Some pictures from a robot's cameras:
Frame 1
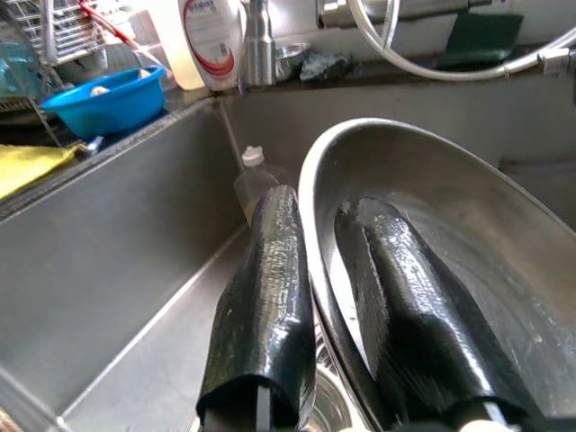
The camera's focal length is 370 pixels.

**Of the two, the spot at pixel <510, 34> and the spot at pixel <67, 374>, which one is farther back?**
spot at pixel <67, 374>

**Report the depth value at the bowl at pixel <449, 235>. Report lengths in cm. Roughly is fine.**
20

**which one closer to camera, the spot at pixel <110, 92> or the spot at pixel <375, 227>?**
spot at pixel <375, 227>

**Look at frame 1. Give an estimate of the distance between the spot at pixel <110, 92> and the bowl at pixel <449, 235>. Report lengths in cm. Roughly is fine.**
42

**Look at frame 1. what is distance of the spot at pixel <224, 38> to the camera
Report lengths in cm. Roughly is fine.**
50

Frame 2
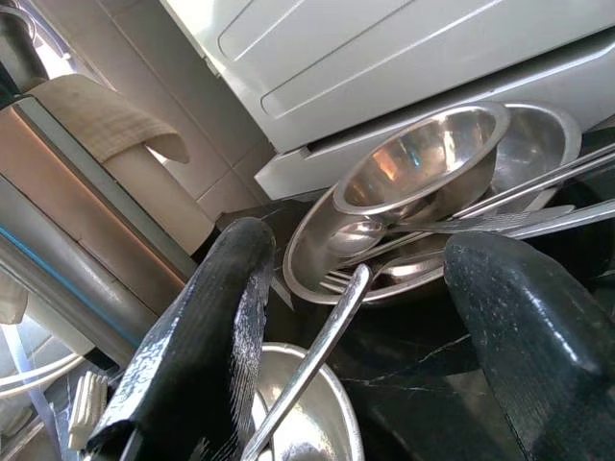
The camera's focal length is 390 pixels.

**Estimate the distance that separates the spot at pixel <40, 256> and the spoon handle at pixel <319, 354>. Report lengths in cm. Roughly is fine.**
28

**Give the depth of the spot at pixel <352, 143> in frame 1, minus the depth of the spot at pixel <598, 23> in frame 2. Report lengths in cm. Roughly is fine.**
-9

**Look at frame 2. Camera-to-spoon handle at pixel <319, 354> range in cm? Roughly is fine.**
13

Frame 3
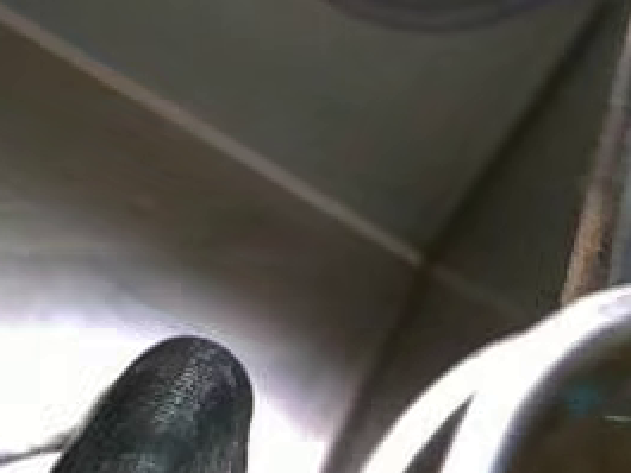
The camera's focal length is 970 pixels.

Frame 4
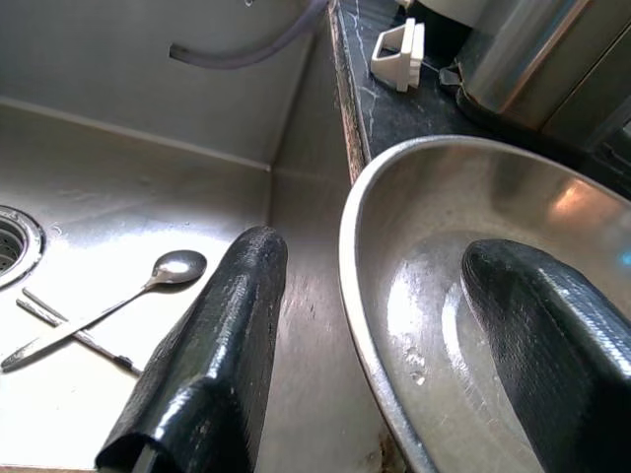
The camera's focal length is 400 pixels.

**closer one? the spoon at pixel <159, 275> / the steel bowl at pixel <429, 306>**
steel bowl

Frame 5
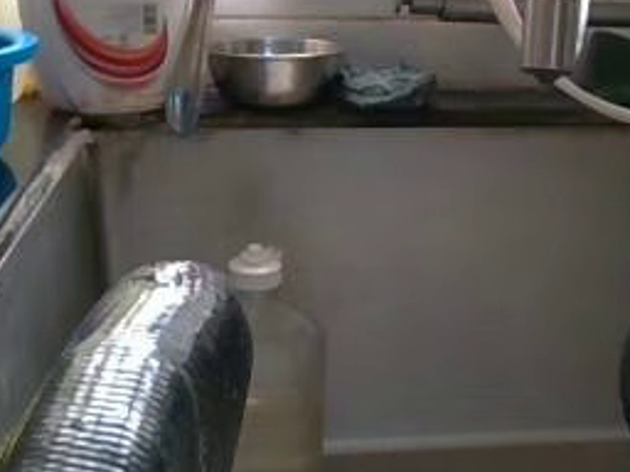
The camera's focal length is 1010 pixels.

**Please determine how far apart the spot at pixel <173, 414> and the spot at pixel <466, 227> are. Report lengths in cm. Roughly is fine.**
57

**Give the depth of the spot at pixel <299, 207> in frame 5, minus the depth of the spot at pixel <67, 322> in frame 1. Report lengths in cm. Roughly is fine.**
21

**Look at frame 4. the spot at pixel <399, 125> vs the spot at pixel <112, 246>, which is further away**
spot at pixel <112, 246>

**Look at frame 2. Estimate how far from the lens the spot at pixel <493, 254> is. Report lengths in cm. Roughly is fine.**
8

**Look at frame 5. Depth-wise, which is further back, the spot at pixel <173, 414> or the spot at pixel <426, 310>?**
spot at pixel <426, 310>

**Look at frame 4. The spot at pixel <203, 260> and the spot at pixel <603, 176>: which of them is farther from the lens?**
spot at pixel <203, 260>

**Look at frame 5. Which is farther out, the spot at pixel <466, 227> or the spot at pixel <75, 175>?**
spot at pixel <466, 227>

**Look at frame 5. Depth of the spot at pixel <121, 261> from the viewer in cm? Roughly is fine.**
61

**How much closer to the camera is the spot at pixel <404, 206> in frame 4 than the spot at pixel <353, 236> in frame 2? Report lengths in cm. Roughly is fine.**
13

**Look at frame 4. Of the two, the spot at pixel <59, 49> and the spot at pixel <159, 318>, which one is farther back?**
spot at pixel <59, 49>

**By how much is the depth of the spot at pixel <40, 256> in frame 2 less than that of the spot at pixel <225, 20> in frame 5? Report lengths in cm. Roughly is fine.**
32

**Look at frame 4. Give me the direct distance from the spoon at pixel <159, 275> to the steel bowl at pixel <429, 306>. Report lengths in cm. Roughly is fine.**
32

